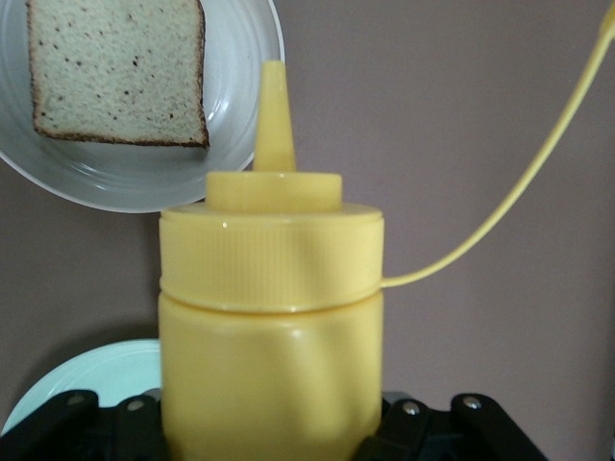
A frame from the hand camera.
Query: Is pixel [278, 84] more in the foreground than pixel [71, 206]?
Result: Yes.
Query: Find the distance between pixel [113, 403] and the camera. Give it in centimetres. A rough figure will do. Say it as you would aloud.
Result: Twenty-eight centimetres.
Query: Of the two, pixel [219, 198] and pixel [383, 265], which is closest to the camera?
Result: Pixel [219, 198].
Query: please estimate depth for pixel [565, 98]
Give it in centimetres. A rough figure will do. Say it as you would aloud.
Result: Thirty-four centimetres.
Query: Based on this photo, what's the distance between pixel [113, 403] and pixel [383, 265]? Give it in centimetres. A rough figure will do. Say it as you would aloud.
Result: Twenty-four centimetres.
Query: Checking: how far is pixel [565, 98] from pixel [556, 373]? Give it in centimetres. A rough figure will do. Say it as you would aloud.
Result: Twenty-eight centimetres.
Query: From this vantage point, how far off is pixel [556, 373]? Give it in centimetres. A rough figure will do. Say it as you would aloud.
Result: Forty centimetres.
